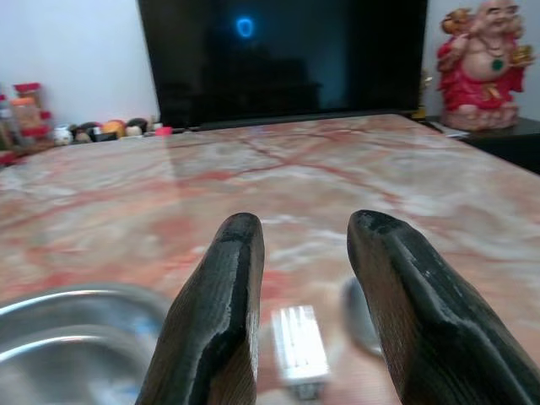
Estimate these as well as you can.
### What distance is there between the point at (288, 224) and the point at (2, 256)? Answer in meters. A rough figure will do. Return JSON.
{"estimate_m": 0.27}

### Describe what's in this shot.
Two dark gripper fingers are open over a reddish marbled tabletop with a shiny metal dish at the left, a small white item between the fingers, a black screen behind, and a laughing Buddha figurine at the right.

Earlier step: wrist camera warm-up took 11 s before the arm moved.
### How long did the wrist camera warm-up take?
The warm-up took 11 s.

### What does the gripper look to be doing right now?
It seems to be reaching with open fingers toward a small white item on the table, maybe to pick it up.

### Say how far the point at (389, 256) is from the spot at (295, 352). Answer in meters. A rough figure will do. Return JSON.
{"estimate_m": 0.14}

